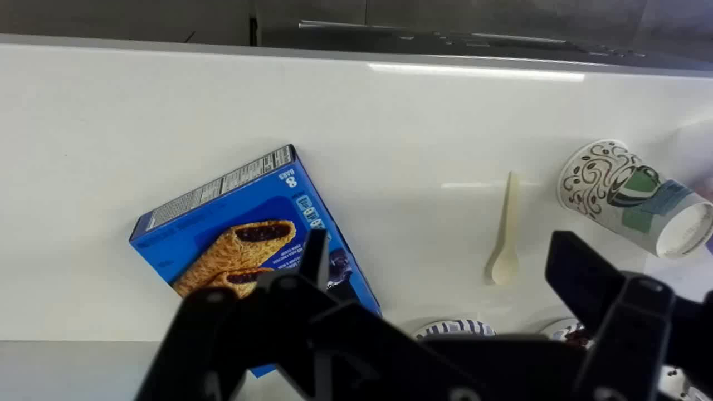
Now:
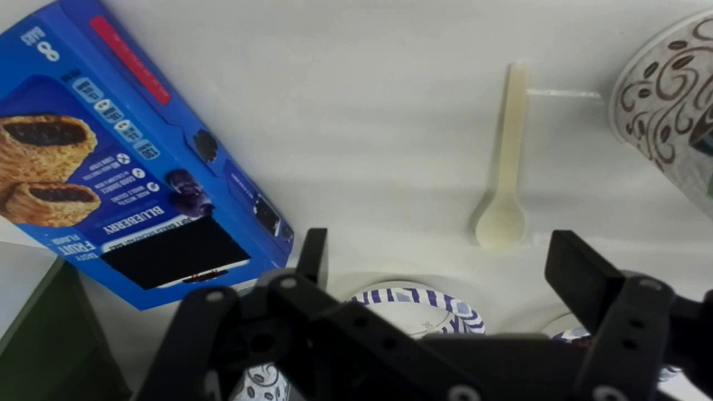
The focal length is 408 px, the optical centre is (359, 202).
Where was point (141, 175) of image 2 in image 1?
hidden
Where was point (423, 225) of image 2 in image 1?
[458, 275]
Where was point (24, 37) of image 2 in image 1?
[281, 175]
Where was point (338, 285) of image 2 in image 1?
hidden
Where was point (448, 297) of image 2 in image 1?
[480, 323]
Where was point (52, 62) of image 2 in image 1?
[290, 188]
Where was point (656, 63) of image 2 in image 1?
[578, 166]
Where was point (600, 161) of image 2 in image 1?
[555, 220]
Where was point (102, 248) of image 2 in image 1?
hidden
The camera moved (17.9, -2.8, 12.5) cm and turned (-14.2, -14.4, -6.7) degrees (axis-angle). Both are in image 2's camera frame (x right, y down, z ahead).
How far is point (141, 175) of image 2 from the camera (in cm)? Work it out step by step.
In image 1: hidden, so can't triangulate
Depth by eye ≈ 23.8 cm
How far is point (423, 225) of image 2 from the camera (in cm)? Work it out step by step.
In image 1: (458, 275)
Lens distortion: small
Without the rotation = (458, 275) rotated by (14.2, 14.4, 6.7) degrees = (569, 193)
Shift in x = 569 - 423 = 146 px
Pixels from centre = 569 - 359 = 210 px
Depth = (focal length * move right - pixels from centre * move ahead) / shift = (408 * 17.9 - 210 * 12.5) / 146 = (7303.2 - 2625) / 146 = 4678.2 / 146 = 32.0 cm
